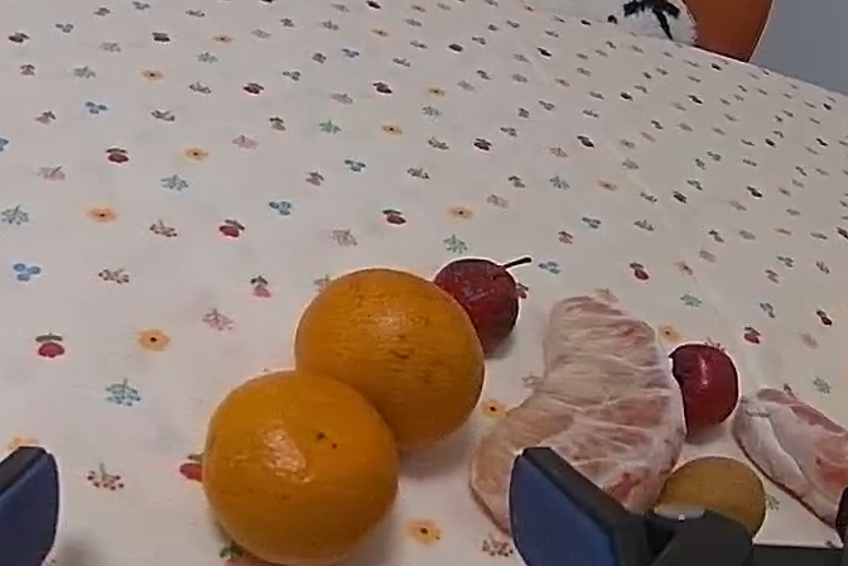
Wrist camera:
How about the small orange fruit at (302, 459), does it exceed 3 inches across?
no
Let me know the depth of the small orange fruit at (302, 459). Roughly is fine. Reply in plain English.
The distance between the lens and the small orange fruit at (302, 459) is 7 inches.
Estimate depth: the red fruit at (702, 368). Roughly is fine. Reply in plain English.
In this image, the depth of the red fruit at (702, 368) is roughly 9 inches.
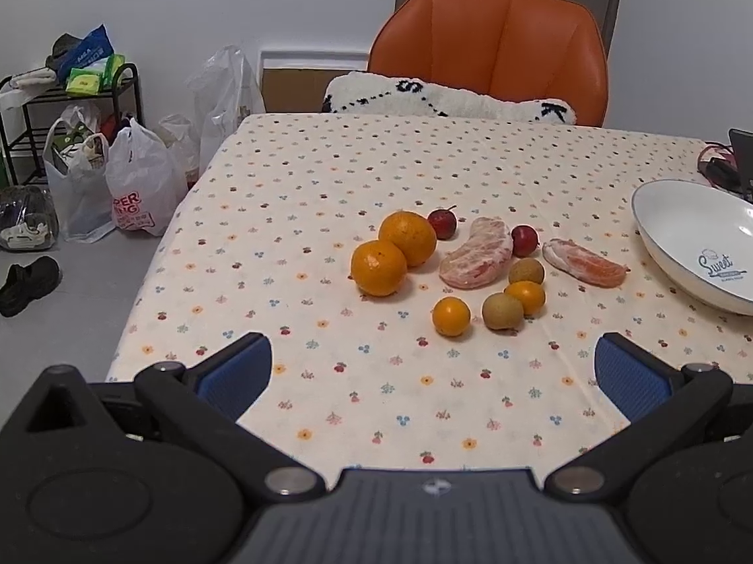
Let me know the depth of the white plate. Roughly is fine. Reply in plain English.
The distance between the lens and the white plate is 18 inches.
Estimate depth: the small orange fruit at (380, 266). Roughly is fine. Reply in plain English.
In this image, the depth of the small orange fruit at (380, 266) is roughly 13 inches.
